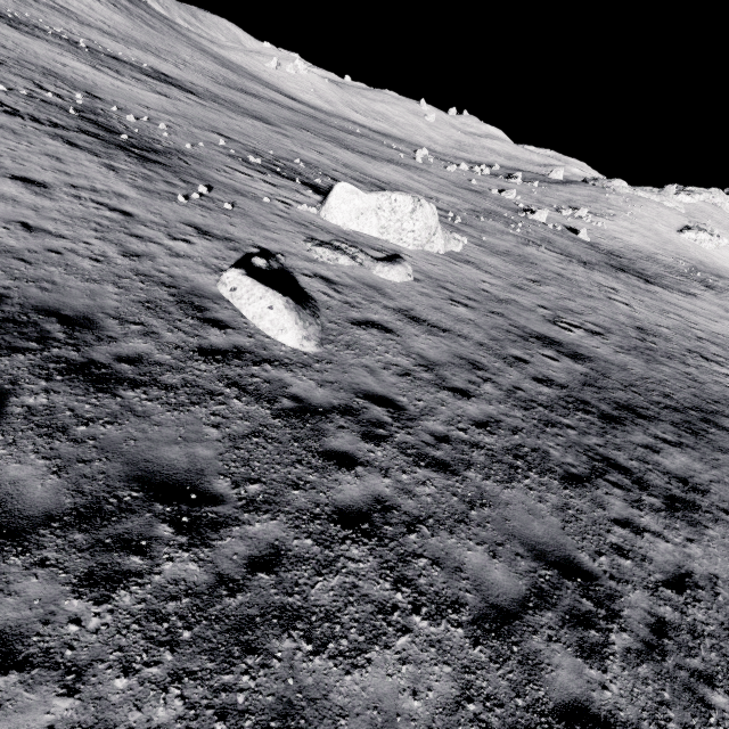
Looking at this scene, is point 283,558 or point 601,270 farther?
point 601,270

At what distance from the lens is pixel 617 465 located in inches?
343

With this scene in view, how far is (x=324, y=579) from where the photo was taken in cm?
429

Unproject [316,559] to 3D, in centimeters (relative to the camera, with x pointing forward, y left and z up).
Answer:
(445, 59, -238)

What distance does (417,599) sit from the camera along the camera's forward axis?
14.6 feet

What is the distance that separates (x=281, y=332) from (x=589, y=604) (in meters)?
7.14

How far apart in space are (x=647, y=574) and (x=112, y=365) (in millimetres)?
9554

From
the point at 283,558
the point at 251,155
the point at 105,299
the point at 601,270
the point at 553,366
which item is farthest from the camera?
the point at 601,270

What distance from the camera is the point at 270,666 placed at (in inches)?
137

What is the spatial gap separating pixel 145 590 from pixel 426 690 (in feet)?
9.94

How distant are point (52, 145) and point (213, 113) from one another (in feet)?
63.2

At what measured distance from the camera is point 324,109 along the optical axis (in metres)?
75.9

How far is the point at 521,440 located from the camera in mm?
8102

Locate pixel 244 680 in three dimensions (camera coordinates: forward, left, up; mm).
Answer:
(3328, 1097, -2886)

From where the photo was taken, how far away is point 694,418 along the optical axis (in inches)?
511

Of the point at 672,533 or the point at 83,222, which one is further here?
the point at 83,222

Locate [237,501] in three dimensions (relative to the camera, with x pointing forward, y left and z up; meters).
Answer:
(4.72, 1.64, -1.78)

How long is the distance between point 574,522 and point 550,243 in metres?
34.5

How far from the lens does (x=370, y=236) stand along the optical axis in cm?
1705

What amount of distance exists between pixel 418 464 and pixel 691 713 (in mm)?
4455

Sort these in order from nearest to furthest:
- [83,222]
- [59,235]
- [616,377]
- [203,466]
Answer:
1. [203,466]
2. [59,235]
3. [83,222]
4. [616,377]

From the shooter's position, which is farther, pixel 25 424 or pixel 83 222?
pixel 83 222

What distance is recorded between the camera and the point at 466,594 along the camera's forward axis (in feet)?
15.6
